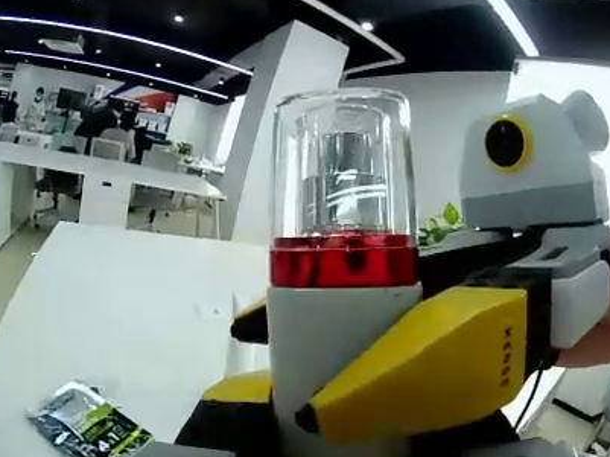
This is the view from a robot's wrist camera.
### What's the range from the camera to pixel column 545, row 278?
64 millimetres or so.

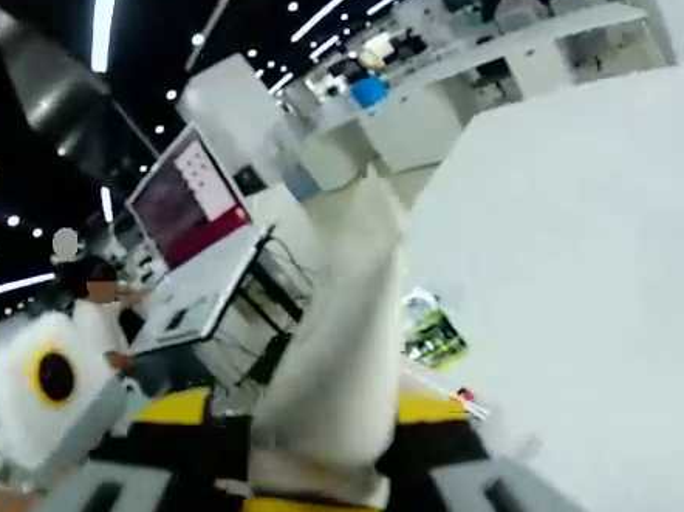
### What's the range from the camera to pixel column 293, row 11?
4052 millimetres or so.

